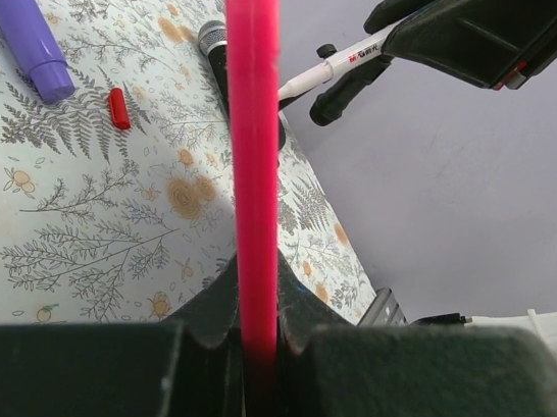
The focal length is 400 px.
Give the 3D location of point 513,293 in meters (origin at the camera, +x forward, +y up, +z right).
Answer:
(0.651, -0.136, 0.378)

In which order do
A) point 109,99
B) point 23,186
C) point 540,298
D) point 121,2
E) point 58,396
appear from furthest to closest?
1. point 540,298
2. point 121,2
3. point 109,99
4. point 23,186
5. point 58,396

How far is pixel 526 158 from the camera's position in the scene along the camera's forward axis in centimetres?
61.9

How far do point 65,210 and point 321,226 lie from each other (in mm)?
425

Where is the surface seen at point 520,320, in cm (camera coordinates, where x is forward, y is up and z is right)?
(42.0, -11.6, 25.1)

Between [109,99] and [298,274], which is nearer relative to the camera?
[109,99]

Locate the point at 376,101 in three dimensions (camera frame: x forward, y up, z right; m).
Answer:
(0.704, 0.187, 0.172)

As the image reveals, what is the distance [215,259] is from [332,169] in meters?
0.420

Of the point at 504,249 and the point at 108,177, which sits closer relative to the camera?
the point at 108,177

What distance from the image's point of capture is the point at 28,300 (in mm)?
228

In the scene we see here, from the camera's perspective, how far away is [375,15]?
0.188m

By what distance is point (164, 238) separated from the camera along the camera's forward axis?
1.124ft

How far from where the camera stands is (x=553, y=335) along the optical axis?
382 mm

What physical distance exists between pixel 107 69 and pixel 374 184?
0.490 meters

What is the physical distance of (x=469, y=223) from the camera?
2.180 feet

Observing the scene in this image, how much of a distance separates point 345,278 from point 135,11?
465 mm

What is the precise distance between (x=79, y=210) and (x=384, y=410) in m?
0.295

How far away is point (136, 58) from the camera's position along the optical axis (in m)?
0.428

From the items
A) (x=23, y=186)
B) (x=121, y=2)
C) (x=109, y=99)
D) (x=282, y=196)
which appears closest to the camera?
(x=23, y=186)

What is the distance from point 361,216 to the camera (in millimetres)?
741

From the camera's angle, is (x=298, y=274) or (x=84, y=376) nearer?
(x=84, y=376)

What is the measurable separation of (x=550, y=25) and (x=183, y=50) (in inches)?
16.94

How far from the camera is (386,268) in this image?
734 millimetres
